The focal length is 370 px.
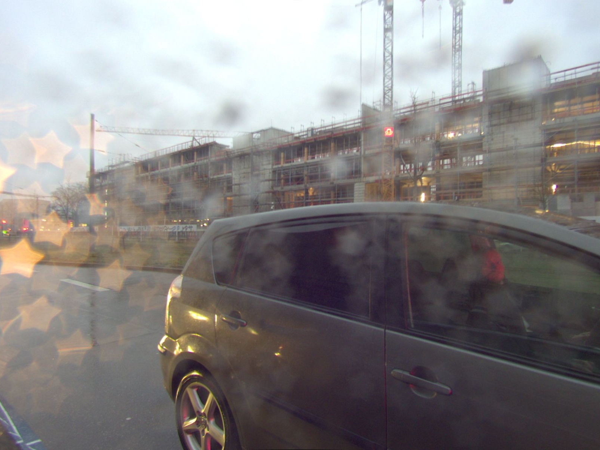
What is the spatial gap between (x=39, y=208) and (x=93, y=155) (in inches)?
610

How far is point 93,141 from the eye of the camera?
27287 millimetres

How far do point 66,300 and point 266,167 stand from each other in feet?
197

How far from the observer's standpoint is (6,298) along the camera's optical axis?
8.10 meters

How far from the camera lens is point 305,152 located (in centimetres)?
6057

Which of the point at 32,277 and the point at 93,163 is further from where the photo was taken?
the point at 93,163

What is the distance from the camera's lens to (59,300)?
7.77 meters

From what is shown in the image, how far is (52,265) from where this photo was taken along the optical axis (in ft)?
50.1

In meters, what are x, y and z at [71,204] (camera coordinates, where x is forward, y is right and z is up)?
(30.57, -18.67, 1.63)

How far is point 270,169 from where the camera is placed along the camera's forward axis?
6589 centimetres

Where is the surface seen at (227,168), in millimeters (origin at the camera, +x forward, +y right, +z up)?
(75127, -14606, 11030)

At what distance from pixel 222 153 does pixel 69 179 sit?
149ft

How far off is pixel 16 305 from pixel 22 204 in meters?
36.4

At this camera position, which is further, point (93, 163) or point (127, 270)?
point (93, 163)

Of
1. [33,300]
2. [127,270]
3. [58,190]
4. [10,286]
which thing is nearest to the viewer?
[33,300]

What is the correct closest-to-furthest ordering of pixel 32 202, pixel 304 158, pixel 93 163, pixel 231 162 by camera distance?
pixel 93 163, pixel 32 202, pixel 304 158, pixel 231 162

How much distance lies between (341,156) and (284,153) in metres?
13.7

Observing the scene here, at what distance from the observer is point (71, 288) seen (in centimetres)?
943

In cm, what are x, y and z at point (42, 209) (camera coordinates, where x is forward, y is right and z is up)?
(3751, -2581, 149)

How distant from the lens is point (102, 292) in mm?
8843

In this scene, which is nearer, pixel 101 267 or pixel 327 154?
pixel 101 267

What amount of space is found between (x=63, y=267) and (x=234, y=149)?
60.5m

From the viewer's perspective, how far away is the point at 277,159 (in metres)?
67.1
